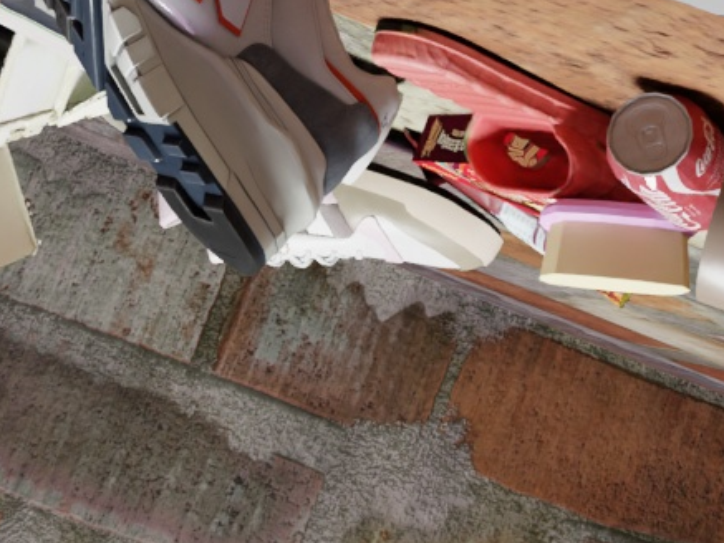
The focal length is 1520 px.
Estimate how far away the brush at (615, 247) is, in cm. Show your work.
Opposite edges: (544, 244), (688, 250)
Real size parallel to the image plane ≈ 8.9 cm
Apparent size = sqrt((688 - 544)^2 + (250 - 244)^2) = 144 px
Depth = focal length * real size / apparent size = 1520 * 8.9 / 144 = 93.9 cm
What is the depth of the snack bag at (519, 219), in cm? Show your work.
Opposite edges: (447, 114), (622, 308)
Real size parallel to the image plane ≈ 20.9 cm
Apparent size = sqrt((622 - 447)^2 + (308 - 114)^2) = 261 px
Depth = focal length * real size / apparent size = 1520 * 20.9 / 261 = 121.7 cm
